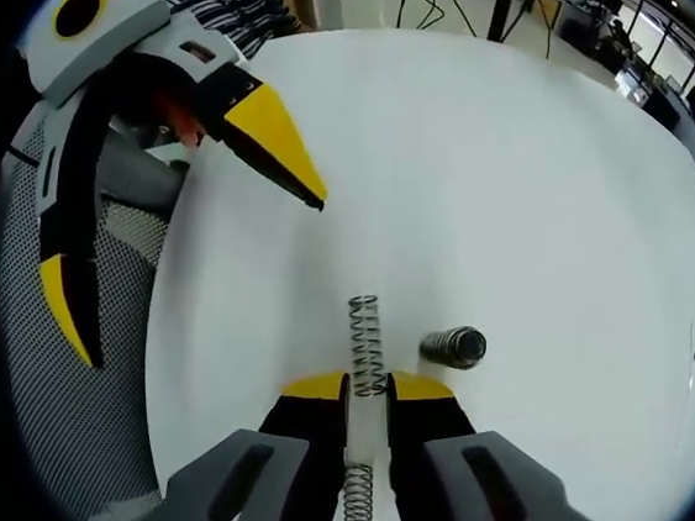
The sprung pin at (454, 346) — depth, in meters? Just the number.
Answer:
0.078
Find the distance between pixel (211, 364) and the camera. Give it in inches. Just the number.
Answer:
5.4
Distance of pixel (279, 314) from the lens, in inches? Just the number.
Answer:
5.7
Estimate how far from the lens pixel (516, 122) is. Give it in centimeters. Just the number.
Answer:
18.3
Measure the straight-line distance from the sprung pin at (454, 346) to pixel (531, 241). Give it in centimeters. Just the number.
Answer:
11.7
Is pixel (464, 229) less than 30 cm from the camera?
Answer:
Yes.
